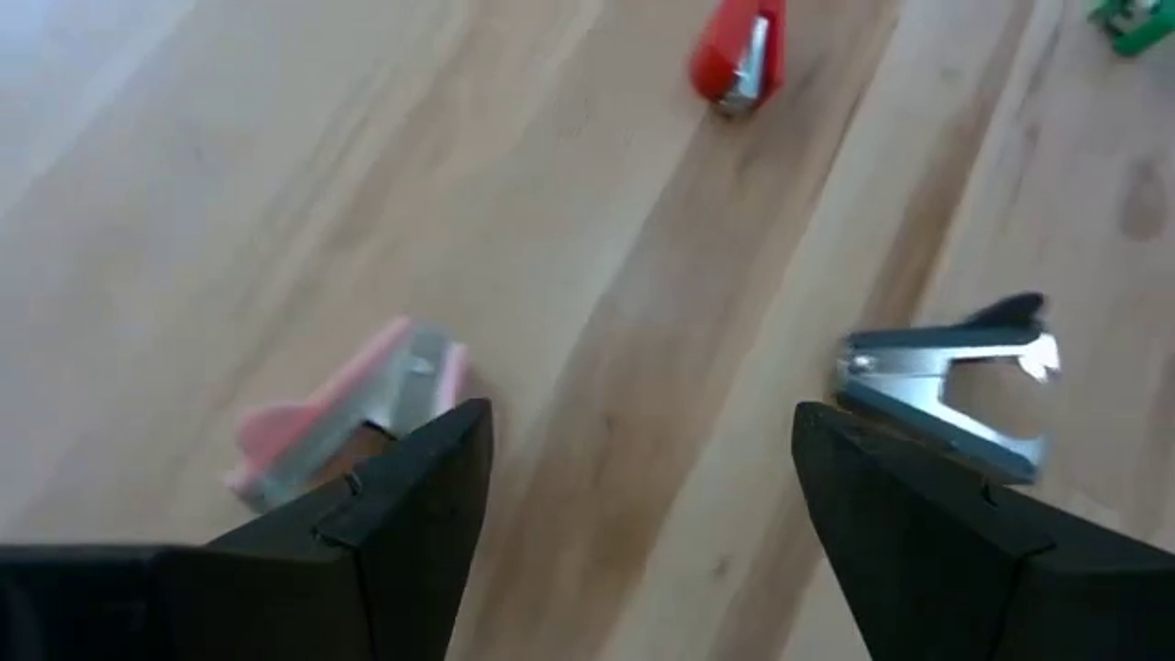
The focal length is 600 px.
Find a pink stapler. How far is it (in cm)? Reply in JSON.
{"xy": [340, 421], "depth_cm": 13.5}
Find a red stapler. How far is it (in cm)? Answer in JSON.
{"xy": [735, 54], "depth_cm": 17.5}
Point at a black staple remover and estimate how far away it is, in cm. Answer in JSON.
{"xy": [913, 390], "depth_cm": 16.3}
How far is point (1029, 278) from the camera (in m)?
0.200
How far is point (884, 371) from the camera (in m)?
0.164
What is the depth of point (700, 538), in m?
0.160
